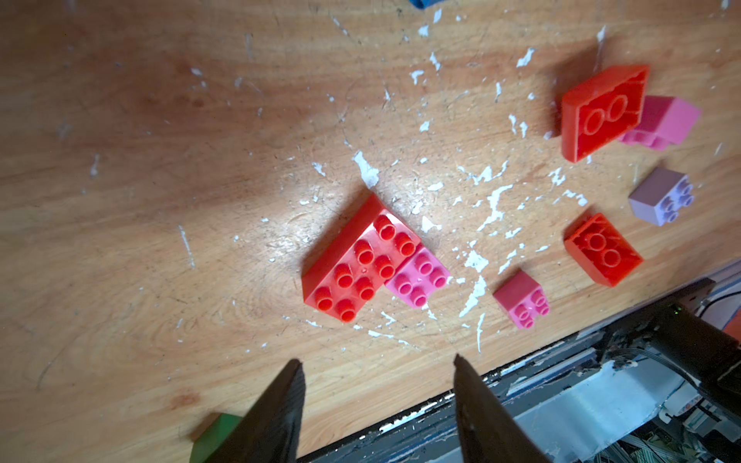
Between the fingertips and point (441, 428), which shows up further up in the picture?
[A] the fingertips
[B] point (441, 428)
[A]

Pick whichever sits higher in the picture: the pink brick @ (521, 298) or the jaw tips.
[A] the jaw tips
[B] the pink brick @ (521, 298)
[B]

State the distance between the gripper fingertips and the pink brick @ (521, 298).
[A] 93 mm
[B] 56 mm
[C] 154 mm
[C]

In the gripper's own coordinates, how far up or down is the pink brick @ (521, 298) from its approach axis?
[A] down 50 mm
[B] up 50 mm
[A]

